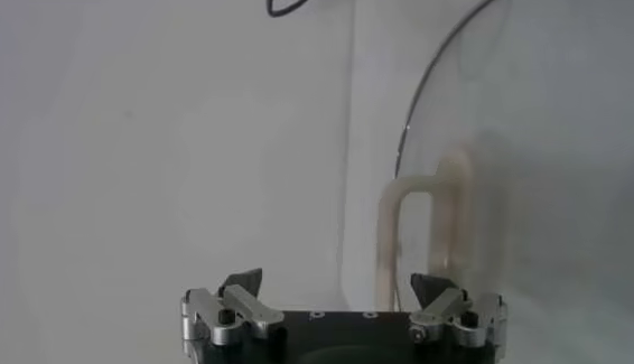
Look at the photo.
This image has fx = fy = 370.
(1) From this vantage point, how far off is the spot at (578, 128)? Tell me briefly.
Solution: Relative to the camera, the spot at (578, 128) sits at a depth of 15.1 centimetres.
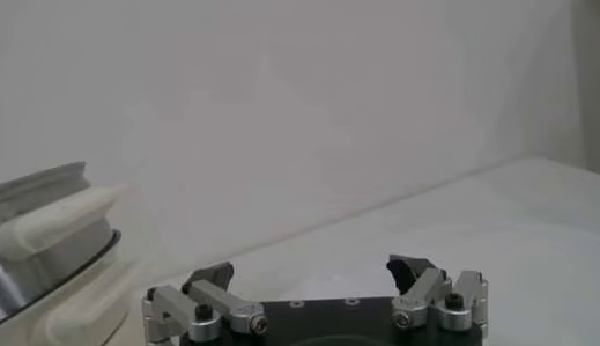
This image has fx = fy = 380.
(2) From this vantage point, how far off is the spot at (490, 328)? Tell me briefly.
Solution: Relative to the camera, the spot at (490, 328) sits at a depth of 27.6 centimetres.
